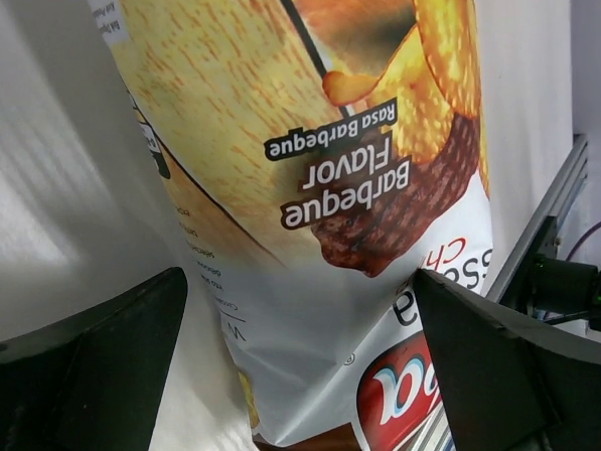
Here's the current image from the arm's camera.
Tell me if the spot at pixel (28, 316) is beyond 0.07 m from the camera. Yes
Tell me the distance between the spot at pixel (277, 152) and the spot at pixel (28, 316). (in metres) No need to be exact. 0.09
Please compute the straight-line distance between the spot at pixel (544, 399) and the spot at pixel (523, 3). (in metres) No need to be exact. 0.42
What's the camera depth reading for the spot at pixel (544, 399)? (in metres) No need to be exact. 0.07
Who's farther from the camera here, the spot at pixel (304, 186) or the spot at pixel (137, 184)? spot at pixel (137, 184)
